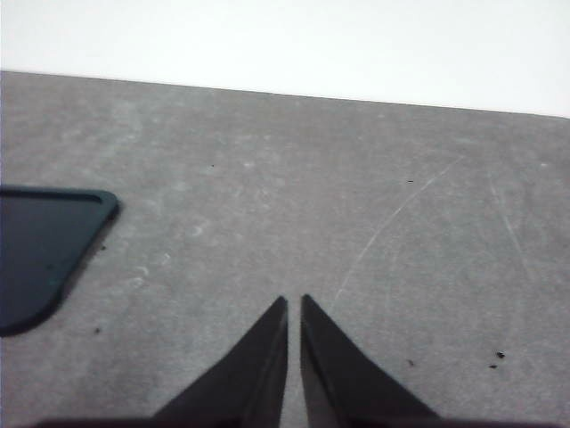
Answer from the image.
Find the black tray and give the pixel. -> (44, 250)
